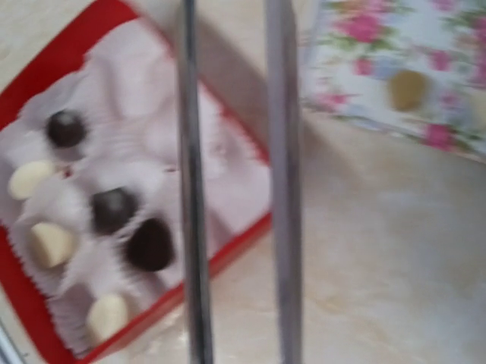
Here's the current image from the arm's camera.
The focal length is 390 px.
In the robot's view, is the chocolate at (149,250) wider than 5 cm? (yes/no)
no
quick one: does the chocolate at (149,250) move right or left to get to the red box at (61,57)?
left
relative to the red box at (61,57), is the chocolate at (149,250) down or up in the photo
down
